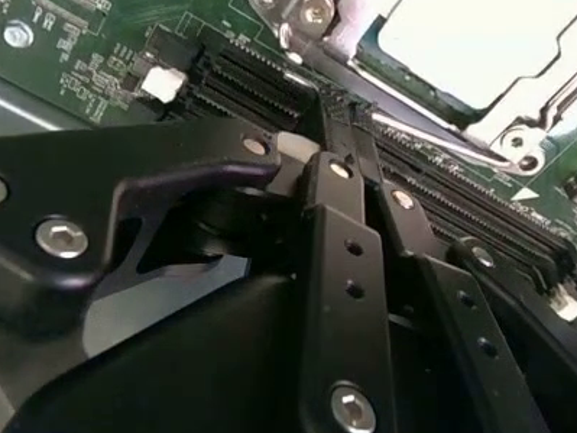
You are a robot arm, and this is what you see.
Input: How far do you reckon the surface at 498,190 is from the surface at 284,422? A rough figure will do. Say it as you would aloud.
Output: Five inches
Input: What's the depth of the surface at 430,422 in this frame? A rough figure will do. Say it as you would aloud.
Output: Three inches
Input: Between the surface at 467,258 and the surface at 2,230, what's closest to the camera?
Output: The surface at 2,230
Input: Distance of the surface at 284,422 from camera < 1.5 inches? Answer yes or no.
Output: No
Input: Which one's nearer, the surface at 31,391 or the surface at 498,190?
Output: The surface at 31,391
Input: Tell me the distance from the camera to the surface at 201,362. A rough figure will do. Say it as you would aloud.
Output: Three inches
